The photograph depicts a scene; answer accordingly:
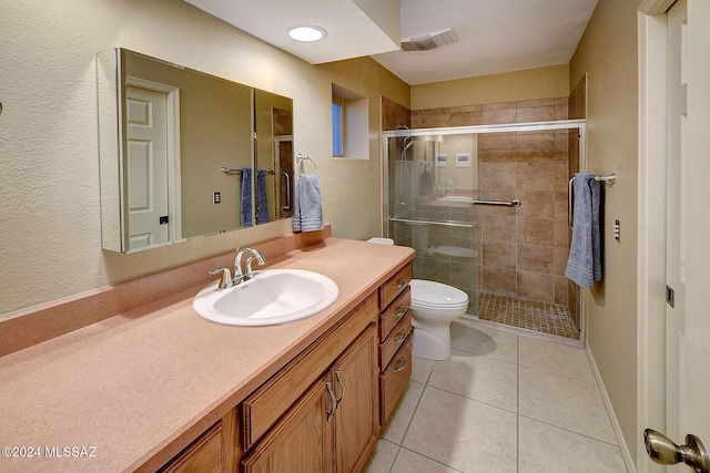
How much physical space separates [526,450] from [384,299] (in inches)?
37.7

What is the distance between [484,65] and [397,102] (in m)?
0.81

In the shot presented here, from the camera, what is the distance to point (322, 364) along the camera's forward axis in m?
1.09

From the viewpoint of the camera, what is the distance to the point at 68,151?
100 centimetres

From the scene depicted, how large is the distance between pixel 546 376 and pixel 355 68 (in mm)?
2431

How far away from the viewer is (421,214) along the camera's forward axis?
3156mm

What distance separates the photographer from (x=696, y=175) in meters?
0.48

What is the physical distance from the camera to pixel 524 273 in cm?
337

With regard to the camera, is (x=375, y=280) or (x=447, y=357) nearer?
(x=375, y=280)

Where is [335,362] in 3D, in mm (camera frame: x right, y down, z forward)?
(-65, 426, 1170)

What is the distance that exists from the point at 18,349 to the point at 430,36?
2.63 meters

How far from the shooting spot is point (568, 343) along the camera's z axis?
8.23ft

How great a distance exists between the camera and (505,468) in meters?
1.50

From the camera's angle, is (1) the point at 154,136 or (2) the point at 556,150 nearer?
(1) the point at 154,136

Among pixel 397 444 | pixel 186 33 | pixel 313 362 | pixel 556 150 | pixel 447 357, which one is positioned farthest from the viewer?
pixel 556 150

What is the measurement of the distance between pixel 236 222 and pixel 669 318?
1.69 m

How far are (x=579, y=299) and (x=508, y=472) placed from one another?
5.17ft

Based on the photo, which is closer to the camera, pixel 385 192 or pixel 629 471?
pixel 629 471

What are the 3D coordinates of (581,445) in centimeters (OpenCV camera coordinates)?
(105, 97, 160)

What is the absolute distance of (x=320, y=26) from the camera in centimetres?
152

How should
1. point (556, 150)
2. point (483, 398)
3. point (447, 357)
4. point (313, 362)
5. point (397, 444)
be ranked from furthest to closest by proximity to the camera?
point (556, 150) → point (447, 357) → point (483, 398) → point (397, 444) → point (313, 362)

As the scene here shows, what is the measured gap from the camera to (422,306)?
2250 millimetres

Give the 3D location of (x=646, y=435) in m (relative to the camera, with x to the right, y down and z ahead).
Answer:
(0.46, 0.32, 0.55)
